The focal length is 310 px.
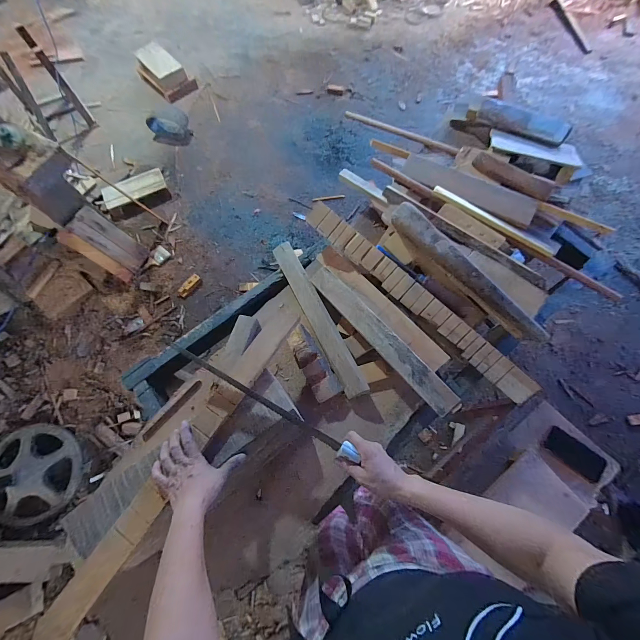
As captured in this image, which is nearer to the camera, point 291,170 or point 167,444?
point 167,444

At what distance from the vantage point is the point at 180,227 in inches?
65.44

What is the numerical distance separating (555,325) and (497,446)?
868 mm

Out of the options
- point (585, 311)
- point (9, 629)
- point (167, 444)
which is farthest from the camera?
point (585, 311)

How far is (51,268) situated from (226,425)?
1.442 m

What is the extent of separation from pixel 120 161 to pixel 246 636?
2402 millimetres

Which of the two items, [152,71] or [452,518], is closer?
[452,518]

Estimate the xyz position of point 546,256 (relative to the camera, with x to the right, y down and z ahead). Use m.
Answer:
(0.533, -0.150, 0.739)

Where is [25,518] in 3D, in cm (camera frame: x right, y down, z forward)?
(-112.3, 75.7, 119.7)

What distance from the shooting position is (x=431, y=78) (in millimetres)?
2039

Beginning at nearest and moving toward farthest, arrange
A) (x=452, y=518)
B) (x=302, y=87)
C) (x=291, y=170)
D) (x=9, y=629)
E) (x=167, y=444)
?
(x=452, y=518)
(x=167, y=444)
(x=9, y=629)
(x=291, y=170)
(x=302, y=87)

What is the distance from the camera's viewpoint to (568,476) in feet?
2.640

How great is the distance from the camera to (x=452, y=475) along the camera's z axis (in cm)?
87.2

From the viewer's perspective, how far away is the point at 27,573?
1116 mm

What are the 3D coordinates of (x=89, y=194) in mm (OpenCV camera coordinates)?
(-1248, -679, 1701)

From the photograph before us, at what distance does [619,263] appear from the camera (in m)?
1.516

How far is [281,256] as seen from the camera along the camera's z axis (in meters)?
0.780

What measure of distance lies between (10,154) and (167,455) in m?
1.160

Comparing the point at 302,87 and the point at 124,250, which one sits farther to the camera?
the point at 302,87

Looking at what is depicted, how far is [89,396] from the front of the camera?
1361mm

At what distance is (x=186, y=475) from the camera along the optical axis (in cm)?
52.4

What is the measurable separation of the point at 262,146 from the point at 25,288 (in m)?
1.420

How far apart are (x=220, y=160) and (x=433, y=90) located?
1.408 m
